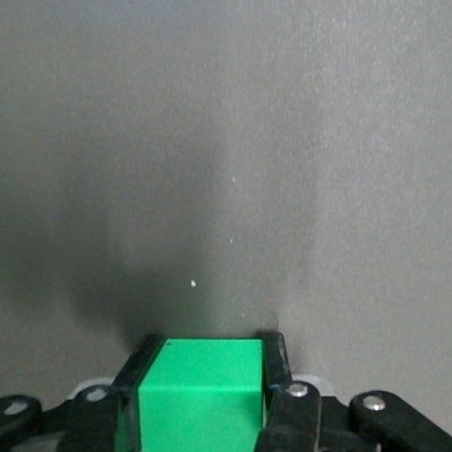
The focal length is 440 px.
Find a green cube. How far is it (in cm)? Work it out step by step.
Location: (199, 392)
Edges: (139, 408), (262, 408)
Apparent size = 262 - 139 = 123 px
Real size ~ 3.4 cm
Distance from the camera = focal length * real size / apparent size = 440 * 3.4 / 123 = 12.2 cm
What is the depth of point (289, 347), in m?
0.16
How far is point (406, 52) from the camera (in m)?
0.15
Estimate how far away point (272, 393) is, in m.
0.12
